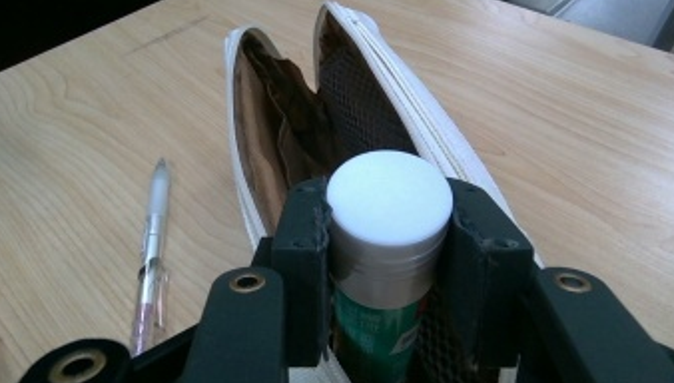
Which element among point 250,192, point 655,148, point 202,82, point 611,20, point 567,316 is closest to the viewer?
point 567,316

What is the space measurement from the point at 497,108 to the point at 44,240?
313mm

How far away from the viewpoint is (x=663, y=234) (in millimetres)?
234

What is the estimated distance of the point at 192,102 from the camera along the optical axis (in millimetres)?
346

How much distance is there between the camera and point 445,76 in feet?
1.12

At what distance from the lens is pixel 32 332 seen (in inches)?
9.02

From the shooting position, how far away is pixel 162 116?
33.8cm

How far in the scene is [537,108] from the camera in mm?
309

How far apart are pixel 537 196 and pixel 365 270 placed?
0.21 m

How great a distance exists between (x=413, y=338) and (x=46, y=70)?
0.42 metres

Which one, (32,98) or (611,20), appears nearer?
(32,98)

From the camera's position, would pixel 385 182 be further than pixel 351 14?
No

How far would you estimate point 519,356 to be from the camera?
0.252 ft

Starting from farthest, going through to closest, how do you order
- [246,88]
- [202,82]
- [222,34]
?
[222,34]
[202,82]
[246,88]

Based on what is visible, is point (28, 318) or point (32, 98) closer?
point (28, 318)

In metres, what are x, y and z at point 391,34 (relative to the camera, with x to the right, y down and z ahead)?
(0.050, -0.141, 0.388)

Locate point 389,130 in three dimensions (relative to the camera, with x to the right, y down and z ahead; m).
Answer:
(0.022, -0.025, 0.180)

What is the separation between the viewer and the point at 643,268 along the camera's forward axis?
22.2 cm

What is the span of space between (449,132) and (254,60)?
129 millimetres

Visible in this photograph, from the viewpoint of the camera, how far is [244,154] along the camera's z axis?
0.476 feet

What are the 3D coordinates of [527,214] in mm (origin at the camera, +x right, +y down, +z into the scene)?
(111, 13, 250)

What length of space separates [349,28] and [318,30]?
0.200ft

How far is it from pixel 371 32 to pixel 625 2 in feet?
6.30
